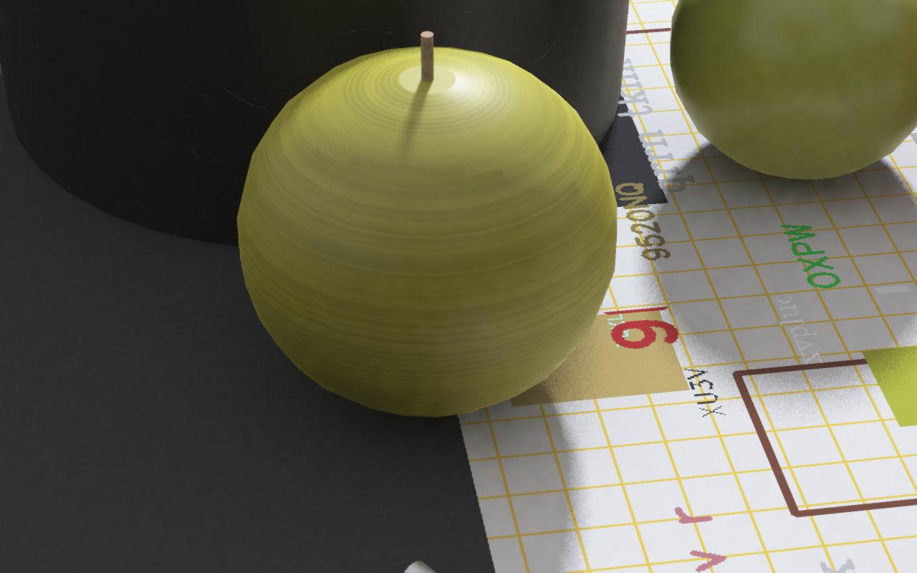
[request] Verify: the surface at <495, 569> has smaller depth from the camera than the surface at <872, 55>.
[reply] yes
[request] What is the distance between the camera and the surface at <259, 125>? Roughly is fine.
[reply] about 46 cm
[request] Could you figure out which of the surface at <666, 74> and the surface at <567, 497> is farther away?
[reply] the surface at <666, 74>
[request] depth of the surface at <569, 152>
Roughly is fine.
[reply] about 40 cm
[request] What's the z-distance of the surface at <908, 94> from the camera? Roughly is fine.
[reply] about 48 cm
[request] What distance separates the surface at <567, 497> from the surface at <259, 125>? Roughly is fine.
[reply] about 12 cm
